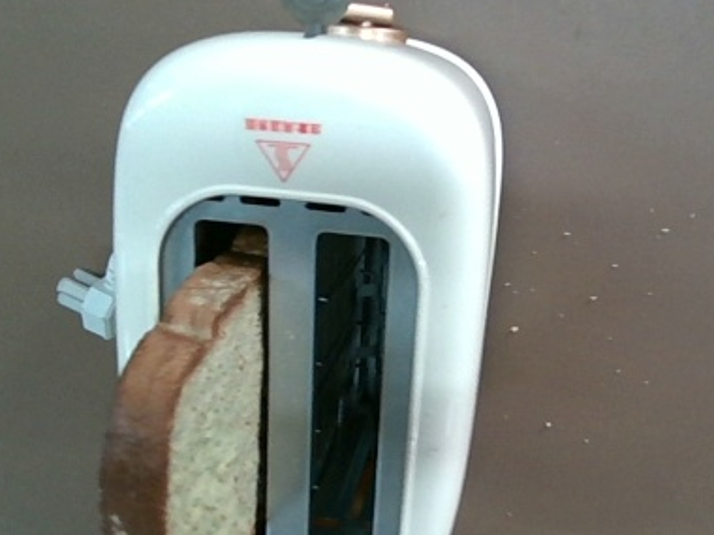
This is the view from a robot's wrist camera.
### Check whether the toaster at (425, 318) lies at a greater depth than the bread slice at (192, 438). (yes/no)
yes

